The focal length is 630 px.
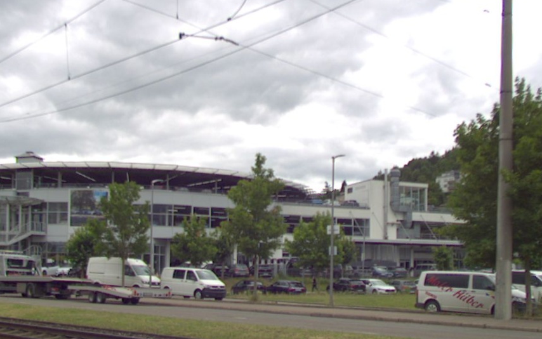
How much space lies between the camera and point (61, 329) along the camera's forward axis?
13.7 m

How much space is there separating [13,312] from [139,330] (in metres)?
5.88

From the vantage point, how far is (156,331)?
12.8 metres

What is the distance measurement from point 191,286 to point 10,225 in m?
39.9

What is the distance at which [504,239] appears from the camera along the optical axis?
21687mm

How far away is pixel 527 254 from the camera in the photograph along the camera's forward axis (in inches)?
905

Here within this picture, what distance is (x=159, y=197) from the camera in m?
70.3

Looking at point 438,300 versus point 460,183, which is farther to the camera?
point 438,300

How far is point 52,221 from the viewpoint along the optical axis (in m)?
68.3

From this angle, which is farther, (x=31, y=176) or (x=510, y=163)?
(x=31, y=176)

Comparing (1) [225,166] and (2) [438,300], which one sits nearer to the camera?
(2) [438,300]

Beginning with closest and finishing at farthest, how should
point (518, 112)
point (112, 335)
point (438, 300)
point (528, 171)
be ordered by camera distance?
point (112, 335) < point (528, 171) < point (518, 112) < point (438, 300)

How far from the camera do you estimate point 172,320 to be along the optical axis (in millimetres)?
13785

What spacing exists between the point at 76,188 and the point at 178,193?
11215 mm

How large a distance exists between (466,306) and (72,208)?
5419cm

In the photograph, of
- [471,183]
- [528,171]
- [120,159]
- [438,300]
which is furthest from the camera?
[120,159]

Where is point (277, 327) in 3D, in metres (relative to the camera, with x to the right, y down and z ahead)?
(0.12, 3.02, 12.17)

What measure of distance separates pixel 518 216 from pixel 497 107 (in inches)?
161

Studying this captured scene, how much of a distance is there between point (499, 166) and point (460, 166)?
141 centimetres

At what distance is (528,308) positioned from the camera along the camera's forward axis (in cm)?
2143

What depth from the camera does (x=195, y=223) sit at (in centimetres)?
4772

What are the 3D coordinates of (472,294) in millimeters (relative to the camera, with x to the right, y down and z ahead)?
(8243, 5040, 26142)

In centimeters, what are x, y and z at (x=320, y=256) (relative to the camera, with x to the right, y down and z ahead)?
(398, 687, 5106)
